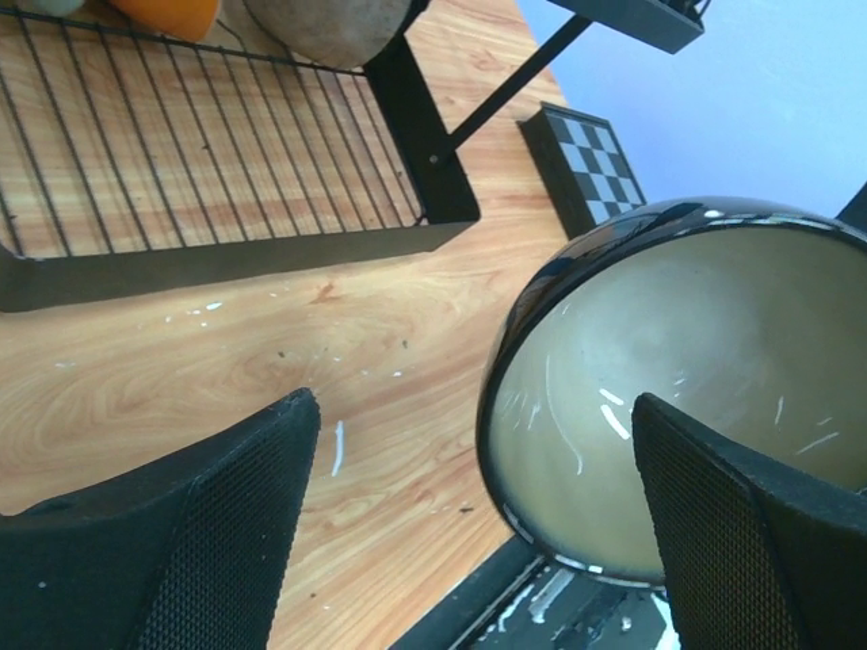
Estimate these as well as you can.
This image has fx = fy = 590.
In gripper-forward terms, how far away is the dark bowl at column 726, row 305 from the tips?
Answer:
About 2.6 cm
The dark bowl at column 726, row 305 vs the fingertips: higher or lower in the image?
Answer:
Higher
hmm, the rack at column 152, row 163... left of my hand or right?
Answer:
Left
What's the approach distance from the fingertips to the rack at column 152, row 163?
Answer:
About 20.0 cm
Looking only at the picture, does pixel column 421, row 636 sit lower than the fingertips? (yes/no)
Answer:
Yes
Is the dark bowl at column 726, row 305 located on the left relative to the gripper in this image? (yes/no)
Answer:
No
